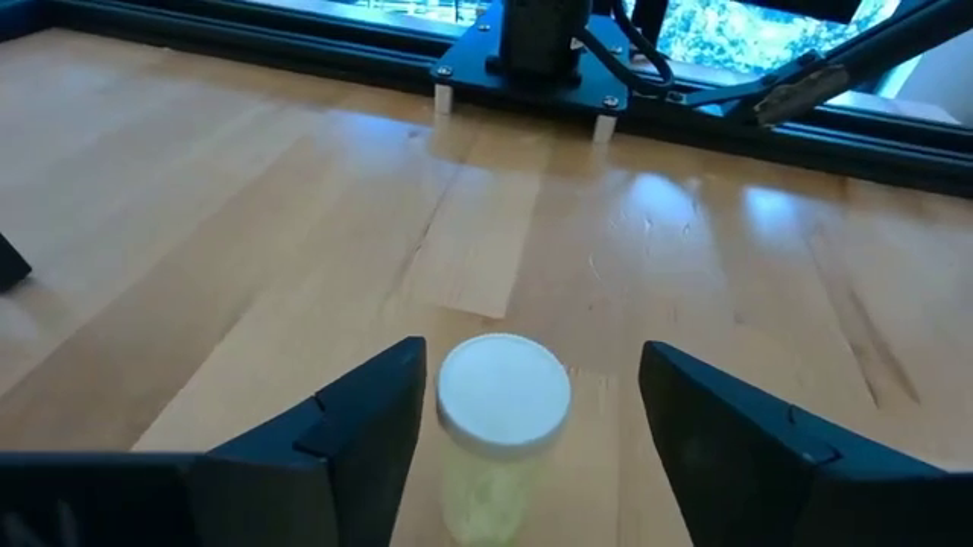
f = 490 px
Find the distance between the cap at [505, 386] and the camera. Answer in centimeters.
about 9.7 centimeters
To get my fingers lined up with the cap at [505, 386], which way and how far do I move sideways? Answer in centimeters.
left: 0.7 centimeters
